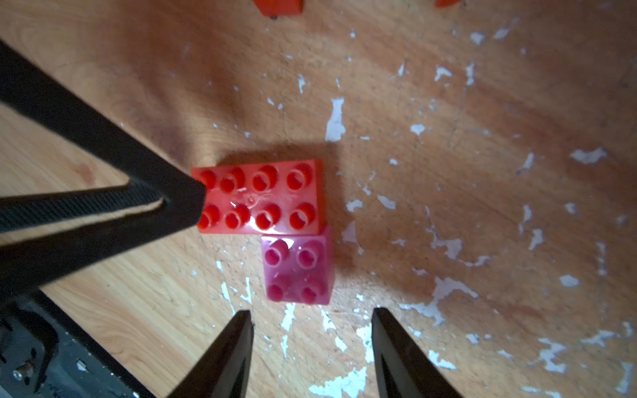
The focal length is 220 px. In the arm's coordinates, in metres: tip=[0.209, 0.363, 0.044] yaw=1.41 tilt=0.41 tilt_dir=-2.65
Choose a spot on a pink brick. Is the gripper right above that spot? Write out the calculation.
Pink brick: pixel (298, 272)
Spot straight below the gripper: (317, 309)
Offset right in the image ≈ -0.009 m
Offset up in the image ≈ 0.015 m
Image right, in the arm's axes = (cos(yaw), sin(yaw)) = (cos(1.41), sin(1.41)) = (0.160, 0.987)
Image up, in the arm's axes = (-sin(yaw), cos(yaw)) = (-0.987, 0.160)
Move = offset right × image right + offset up × image up = -0.009 × (0.160, 0.987) + 0.015 × (-0.987, 0.160) = (-0.016, -0.006) m
Target = tip + move = (0.209, 0.363) + (-0.016, -0.006) = (0.193, 0.357) m
Distance to move = √((-0.016)² + (-0.006)²) = 0.017 m
Lined up (within 0.02 m)? 0.017 < 0.02, so yes
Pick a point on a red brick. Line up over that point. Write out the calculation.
Red brick: pixel (262, 198)
Spot straight below the gripper: (317, 309)
Offset right in the image ≈ -0.028 m
Offset up in the image ≈ 0.047 m
Image right, in the arm's axes = (cos(yaw), sin(yaw)) = (cos(1.41), sin(1.41)) = (0.160, 0.987)
Image up, in the arm's axes = (-sin(yaw), cos(yaw)) = (-0.987, 0.160)
Move = offset right × image right + offset up × image up = -0.028 × (0.160, 0.987) + 0.047 × (-0.987, 0.160) = (-0.051, -0.020) m
Target = tip + move = (0.209, 0.363) + (-0.051, -0.020) = (0.158, 0.343) m
Distance to move = √((-0.051)² + (-0.020)²) = 0.055 m
Lined up already (within 0.02 m)? 0.055 ≥ 0.02, so no
